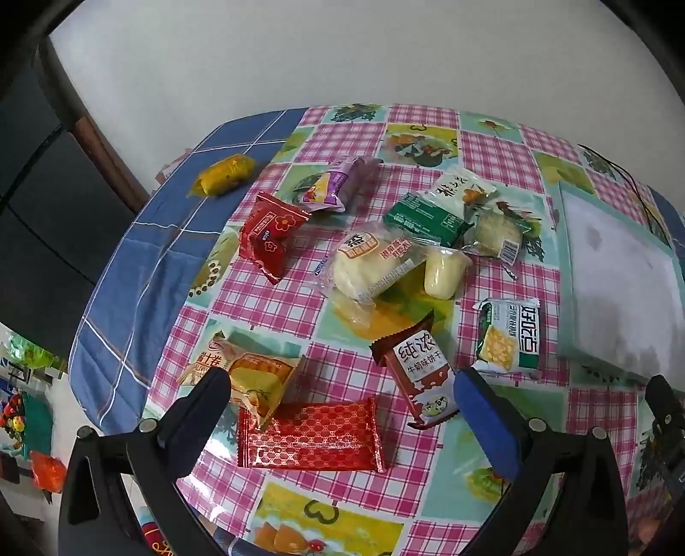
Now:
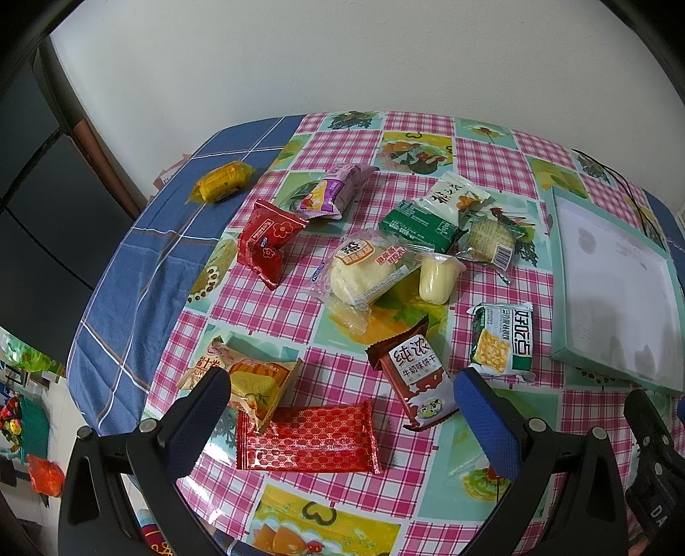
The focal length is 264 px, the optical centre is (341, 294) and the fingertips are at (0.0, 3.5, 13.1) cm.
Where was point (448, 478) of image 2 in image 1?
[453, 477]
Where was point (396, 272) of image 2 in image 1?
[401, 266]
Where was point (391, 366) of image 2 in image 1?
[395, 362]
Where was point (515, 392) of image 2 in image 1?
[521, 390]
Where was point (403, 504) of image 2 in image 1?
[406, 503]
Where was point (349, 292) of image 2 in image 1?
[352, 286]
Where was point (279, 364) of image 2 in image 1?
[282, 360]
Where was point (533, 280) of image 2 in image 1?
[540, 276]
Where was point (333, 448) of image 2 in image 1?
[336, 446]
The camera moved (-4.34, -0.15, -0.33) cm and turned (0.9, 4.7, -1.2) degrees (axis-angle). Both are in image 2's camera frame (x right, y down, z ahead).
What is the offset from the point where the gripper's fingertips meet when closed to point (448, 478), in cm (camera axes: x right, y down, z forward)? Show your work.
Same point in image 1: (453, 477)
Lens distortion: too large to triangulate
Depth ≈ 15.2 cm
Right of the camera ≈ 8.2 cm
Down from the camera ≈ 14.1 cm
Offset = (right, down, depth) - fingertips = (8.2, 14.1, 15.2) - (0.0, 3.5, 13.1) = (8.2, 10.6, 2.1) cm
If I closed now, would that point be between the fingertips? no
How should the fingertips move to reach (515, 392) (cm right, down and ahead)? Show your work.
Same point in image 1: (521, 390)
Lens distortion: too large to triangulate
Depth ≈ 17.8 cm
Right of the camera ≈ 14.9 cm
Down from the camera ≈ 8.5 cm
Offset = (right, down, depth) - fingertips = (14.9, 8.5, 17.8) - (0.0, 3.5, 13.1) = (14.9, 5.0, 4.7) cm
If I closed now, would that point be between the fingertips? no
